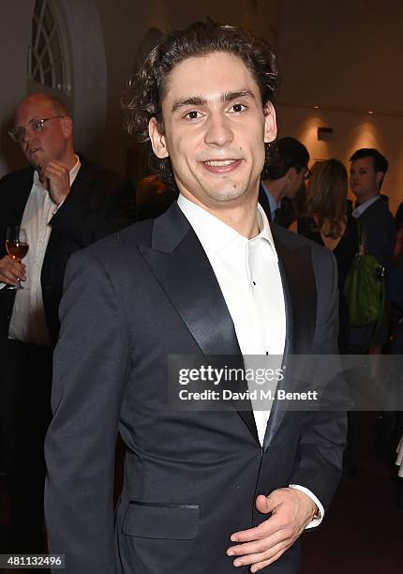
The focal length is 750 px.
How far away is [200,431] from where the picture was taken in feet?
4.47

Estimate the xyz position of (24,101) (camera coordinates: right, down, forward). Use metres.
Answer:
(-0.76, -0.79, 3.21)

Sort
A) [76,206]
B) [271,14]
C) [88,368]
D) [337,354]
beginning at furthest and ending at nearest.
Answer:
[271,14] > [76,206] > [337,354] > [88,368]

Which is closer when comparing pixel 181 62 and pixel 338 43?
pixel 181 62

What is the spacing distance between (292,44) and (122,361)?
13.1 meters

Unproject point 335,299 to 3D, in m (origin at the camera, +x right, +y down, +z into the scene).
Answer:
(0.29, 0.03, 1.62)

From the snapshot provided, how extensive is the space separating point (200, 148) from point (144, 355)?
1.35 ft

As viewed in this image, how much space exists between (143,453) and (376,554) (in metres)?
2.50

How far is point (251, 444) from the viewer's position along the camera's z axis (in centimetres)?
139

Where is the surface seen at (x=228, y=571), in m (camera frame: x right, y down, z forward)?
(0.05, 0.54, 1.42)

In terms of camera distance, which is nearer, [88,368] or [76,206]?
[88,368]

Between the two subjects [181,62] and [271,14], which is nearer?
[181,62]

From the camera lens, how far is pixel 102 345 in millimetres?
1316

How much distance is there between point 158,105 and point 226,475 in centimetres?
76

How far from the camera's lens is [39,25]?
6.05 m

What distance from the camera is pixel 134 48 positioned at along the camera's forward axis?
717 centimetres

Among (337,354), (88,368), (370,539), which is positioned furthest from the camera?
(370,539)

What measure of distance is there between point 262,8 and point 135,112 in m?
11.2

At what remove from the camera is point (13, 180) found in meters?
3.26

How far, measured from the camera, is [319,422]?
162 centimetres

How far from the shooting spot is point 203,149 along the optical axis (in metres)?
1.43

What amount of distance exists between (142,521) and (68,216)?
1.71 m

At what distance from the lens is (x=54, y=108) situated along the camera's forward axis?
10.4ft
